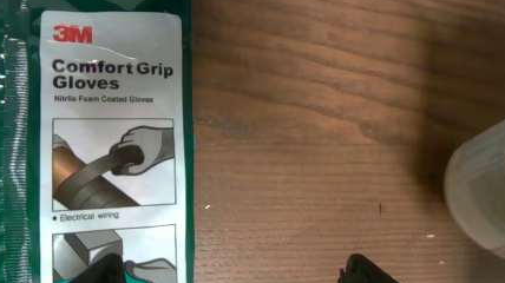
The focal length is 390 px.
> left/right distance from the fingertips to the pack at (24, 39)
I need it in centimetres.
left: 8.6
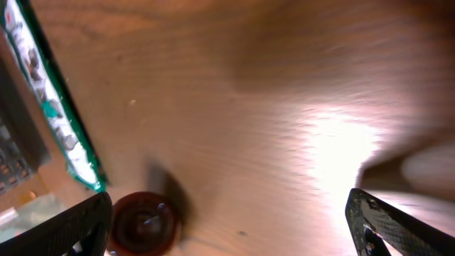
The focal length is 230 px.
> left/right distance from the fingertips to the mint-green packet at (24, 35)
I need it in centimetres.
left: 22.3
